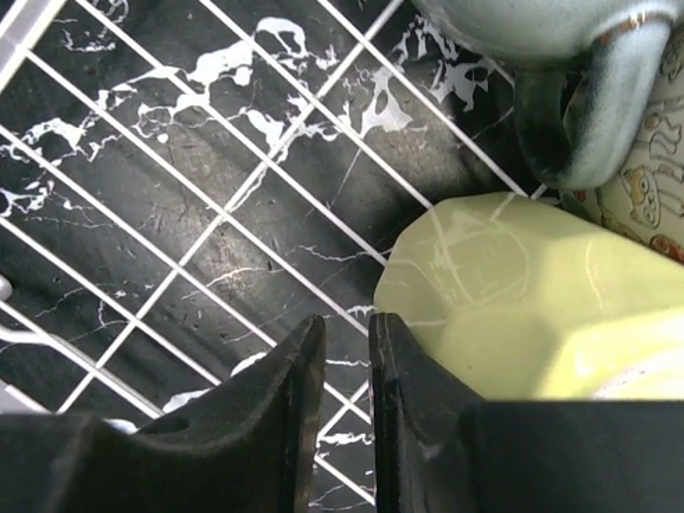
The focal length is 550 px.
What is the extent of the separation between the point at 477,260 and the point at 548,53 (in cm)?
5.4

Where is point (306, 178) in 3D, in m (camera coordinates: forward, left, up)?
(0.242, 0.015, 0.034)

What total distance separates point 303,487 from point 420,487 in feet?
0.240

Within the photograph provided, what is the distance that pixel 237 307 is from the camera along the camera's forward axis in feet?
0.836

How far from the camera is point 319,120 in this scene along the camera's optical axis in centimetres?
23.7

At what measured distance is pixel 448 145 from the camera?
0.239 m

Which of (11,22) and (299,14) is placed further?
(299,14)

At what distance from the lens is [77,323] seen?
25.7cm

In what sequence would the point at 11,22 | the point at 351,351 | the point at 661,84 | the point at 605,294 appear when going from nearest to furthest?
the point at 605,294
the point at 661,84
the point at 11,22
the point at 351,351

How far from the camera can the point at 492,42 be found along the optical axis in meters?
0.136

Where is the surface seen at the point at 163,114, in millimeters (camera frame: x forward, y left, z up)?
(236, 75, 60)

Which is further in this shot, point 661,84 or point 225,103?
point 225,103

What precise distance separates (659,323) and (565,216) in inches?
2.19

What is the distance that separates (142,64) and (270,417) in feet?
0.629

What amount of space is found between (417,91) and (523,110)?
0.217 ft

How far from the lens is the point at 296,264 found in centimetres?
25.0

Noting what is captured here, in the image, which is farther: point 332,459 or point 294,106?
point 332,459

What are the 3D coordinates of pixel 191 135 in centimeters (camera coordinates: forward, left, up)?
(23.8, 6.4, 5.2)

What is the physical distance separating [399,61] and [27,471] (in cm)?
22.4

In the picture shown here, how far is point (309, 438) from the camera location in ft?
0.439

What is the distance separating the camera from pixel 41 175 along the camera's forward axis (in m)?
0.242

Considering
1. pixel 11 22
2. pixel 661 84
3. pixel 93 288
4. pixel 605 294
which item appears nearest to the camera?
pixel 605 294

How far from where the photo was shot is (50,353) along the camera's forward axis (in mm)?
260
